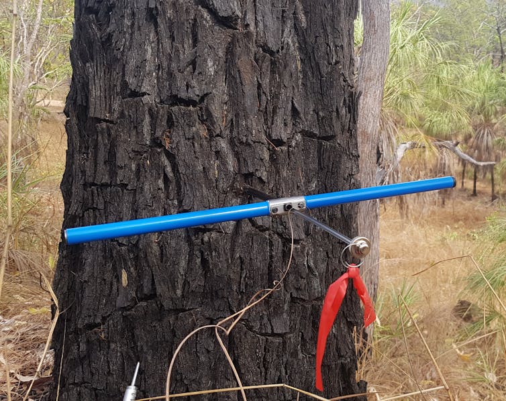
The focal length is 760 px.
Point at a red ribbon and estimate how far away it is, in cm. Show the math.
Pixel: (333, 310)
Opposite edges: (316, 387), (358, 268)
Size in the image = sqrt((358 - 316)**2 + (387 - 268)**2) = 126 px
Actual size ~ 14.7 cm
Distance = focal length * actual size / size in the image = 760 * 14.7 / 126 = 88.7 cm
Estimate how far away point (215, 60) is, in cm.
87.3
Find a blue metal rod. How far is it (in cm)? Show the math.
Pixel: (244, 212)
Opposite edges: (67, 236), (453, 180)
Size in the image = sqrt((453 - 67)**2 + (236 - 180)**2) = 390 px
Actual size ~ 42.9 cm
Distance = focal length * actual size / size in the image = 760 * 42.9 / 390 = 83.6 cm
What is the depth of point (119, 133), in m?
0.882
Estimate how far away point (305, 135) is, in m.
0.919
